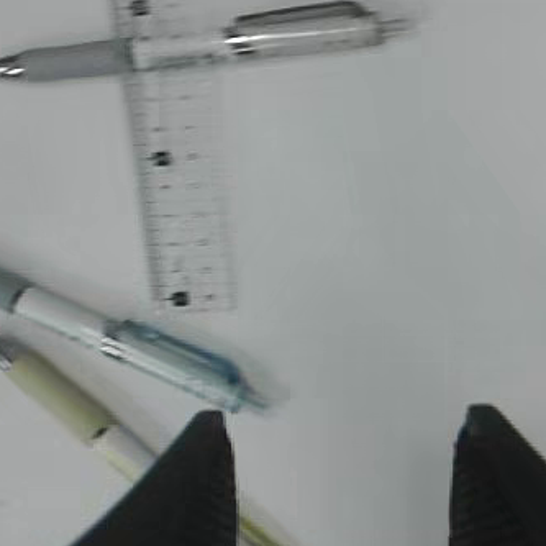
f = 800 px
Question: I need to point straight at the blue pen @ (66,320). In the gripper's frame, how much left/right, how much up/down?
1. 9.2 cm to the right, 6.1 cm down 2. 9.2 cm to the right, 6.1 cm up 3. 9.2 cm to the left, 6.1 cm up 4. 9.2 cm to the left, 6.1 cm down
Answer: 4. 9.2 cm to the left, 6.1 cm down

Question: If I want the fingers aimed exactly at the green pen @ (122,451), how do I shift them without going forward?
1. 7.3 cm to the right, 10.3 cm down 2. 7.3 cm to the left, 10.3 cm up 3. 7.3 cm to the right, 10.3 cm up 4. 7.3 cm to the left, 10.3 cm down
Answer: 4. 7.3 cm to the left, 10.3 cm down

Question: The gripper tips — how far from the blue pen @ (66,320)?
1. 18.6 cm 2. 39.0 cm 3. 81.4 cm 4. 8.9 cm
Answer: 1. 18.6 cm

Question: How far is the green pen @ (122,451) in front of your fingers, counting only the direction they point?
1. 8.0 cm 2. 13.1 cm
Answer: 2. 13.1 cm

